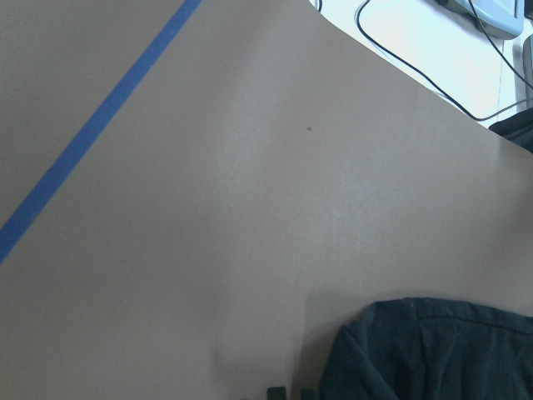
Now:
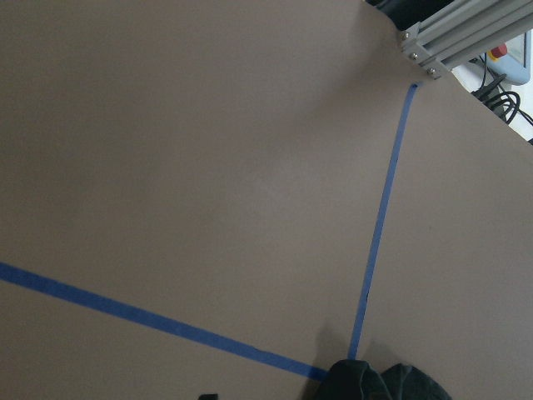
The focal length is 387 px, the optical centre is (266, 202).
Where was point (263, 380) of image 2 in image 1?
out of view
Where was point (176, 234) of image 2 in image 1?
out of view
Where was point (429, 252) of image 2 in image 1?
out of view
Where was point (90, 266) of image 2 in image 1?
out of view
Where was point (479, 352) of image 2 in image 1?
out of view
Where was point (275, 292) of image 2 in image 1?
out of view
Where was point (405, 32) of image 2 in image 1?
out of view
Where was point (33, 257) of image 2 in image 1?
out of view
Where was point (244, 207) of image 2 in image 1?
out of view
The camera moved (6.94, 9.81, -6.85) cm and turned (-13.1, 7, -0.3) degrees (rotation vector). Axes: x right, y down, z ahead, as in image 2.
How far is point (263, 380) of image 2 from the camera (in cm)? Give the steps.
Match in image 1: out of view, so can't triangulate
Estimated depth ≈ 30.9 cm
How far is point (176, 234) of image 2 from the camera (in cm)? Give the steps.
Match in image 1: out of view, so can't triangulate
Estimated depth ≈ 29.8 cm
